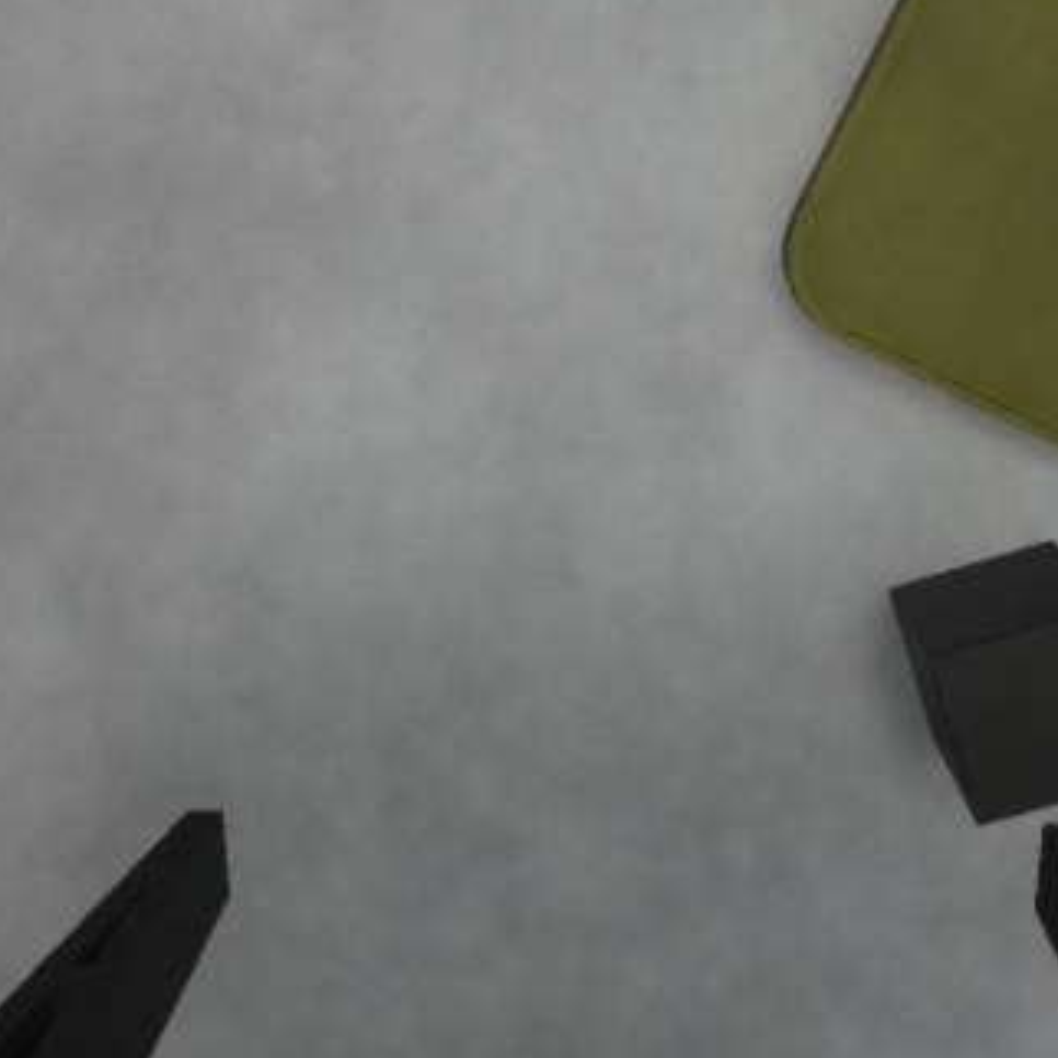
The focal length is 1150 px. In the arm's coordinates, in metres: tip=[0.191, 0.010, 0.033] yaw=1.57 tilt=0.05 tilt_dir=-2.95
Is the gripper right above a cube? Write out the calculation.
Cube: pixel (1026, 681)
Where the gripper would land: (636, 596)
Offset right in the image ~ 0.065 m
Offset up in the image ~ -0.001 m
Image right, in the arm's axes = (cos(yaw), sin(yaw)) = (cos(1.57), sin(1.57)) = (0.001, 1.000)
Image up, in the arm's axes = (-sin(yaw), cos(yaw)) = (-1.000, 0.001)
Move = offset right * image right + offset up * image up = 0.065 * (0.001, 1.000) + (-0.001) * (-1.000, 0.001) = (0.001, 0.065) m
Goal = tip + move = (0.191, 0.010) + (0.001, 0.065) = (0.192, 0.075) m
Length of the move = sqrt(0.001**2 + 0.065**2) = 0.065 m
Lined up (within 0.02 m)? 0.065 >= 0.02, so no
